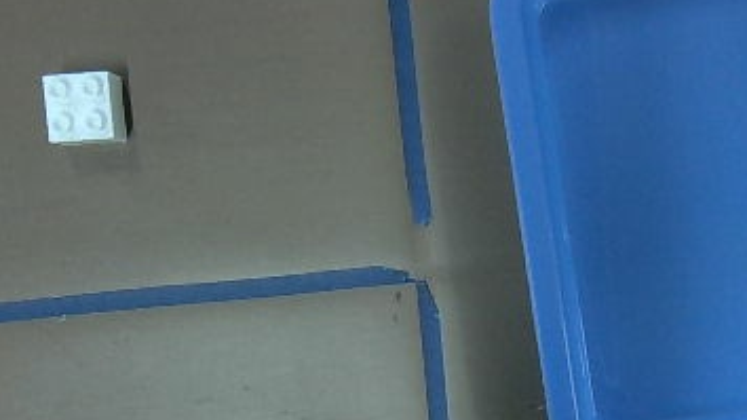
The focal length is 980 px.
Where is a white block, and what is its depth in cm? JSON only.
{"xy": [83, 102], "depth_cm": 47.5}
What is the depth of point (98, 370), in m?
0.501
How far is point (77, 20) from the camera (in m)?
0.482
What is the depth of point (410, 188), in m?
0.487
